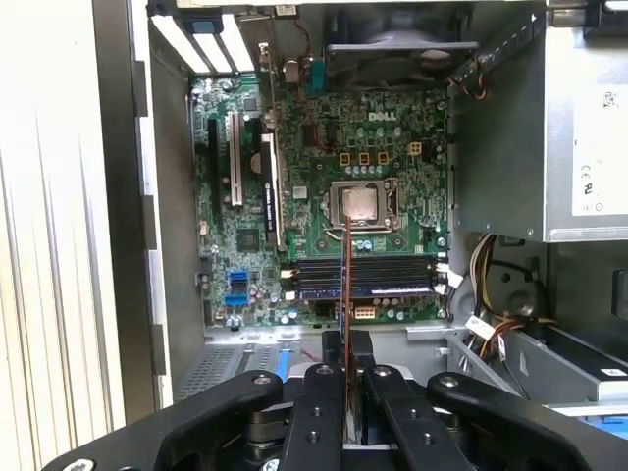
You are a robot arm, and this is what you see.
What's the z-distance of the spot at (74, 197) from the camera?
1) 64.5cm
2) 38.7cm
2)
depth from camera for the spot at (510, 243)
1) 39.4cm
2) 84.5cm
1)
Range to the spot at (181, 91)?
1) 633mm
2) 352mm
2)
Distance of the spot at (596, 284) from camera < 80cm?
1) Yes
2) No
1)
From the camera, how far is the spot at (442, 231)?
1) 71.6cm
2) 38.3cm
2)
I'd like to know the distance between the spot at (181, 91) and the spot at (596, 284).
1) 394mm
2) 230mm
1)
